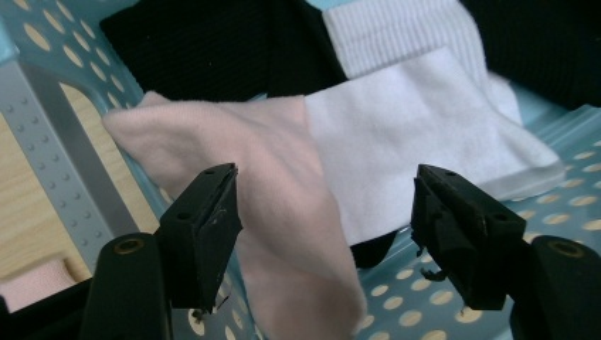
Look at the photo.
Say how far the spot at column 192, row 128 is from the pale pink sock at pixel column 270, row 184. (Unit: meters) It comes to 0.034 meters.
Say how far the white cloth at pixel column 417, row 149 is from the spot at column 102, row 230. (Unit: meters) It comes to 0.138 meters.
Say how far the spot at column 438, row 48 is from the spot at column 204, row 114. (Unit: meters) It comes to 0.115 meters.
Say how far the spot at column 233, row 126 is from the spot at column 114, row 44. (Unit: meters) It comes to 0.100 meters.
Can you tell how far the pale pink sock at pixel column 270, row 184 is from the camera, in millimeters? 103 millimeters.
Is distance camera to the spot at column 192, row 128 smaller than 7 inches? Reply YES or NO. YES
